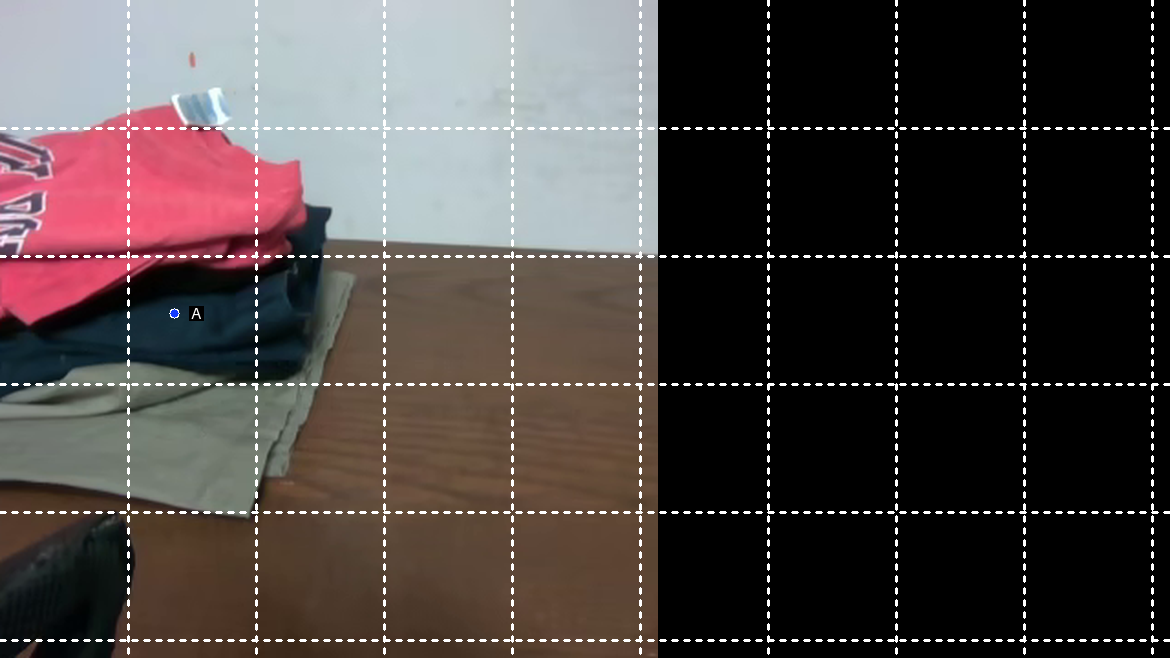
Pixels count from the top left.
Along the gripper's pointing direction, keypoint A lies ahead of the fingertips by 23.5cm.
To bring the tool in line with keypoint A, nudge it left.
